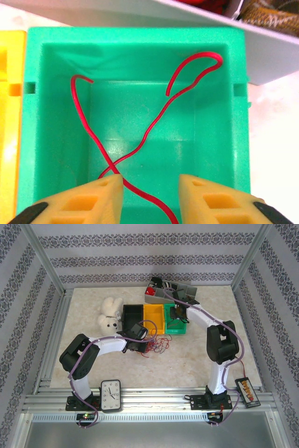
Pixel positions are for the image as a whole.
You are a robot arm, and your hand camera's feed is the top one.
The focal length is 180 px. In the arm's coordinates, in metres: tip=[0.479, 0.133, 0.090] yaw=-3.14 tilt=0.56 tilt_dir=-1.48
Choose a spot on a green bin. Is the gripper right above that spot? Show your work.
Green bin: pixel (56, 140)
Going straight down, the gripper lands at: (154, 161)
Gap right in the picture: about -0.060 m
Gap up in the picture: about 0.021 m
Picture right, in the arm's axes = (cos(yaw), sin(yaw)) = (cos(-3.14), sin(-3.14)) = (-1.000, -0.002)
Picture up, in the arm's axes = (-sin(yaw), cos(yaw)) = (0.002, -1.000)
Move = gap right * picture right + gap up * picture up = -0.060 * (-1.000, -0.002) + 0.021 * (0.002, -1.000) = (0.060, -0.021) m
Target = tip + move = (0.479, 0.133) + (0.060, -0.021) = (0.539, 0.112) m
Length of the move = sqrt(0.060^2 + (-0.021)^2) = 0.064 m
Lined up (within 0.02 m)? 0.064 >= 0.02, so no
